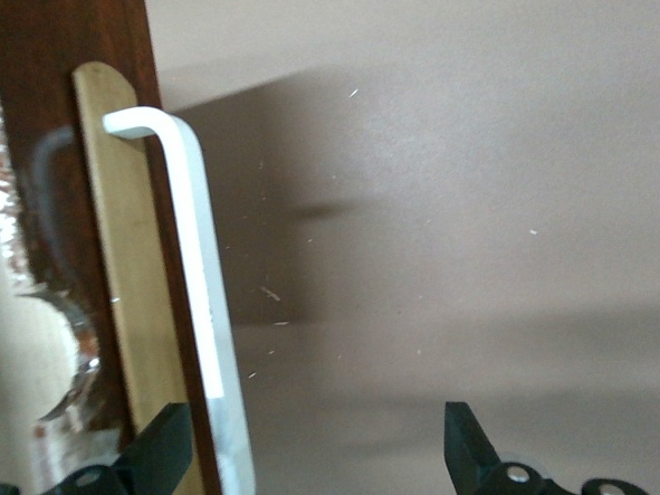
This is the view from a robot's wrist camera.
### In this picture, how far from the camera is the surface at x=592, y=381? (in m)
Around 0.252 metres.

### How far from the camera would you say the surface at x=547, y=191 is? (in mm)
I'd say 251 millimetres.

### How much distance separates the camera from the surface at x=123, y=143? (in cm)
Maybe 16.9 centimetres.

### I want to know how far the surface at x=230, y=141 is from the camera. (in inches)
It's roughly 12.6 inches from the lens.

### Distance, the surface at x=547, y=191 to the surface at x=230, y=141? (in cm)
roughly 21.7 centimetres

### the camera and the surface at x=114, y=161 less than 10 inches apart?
yep

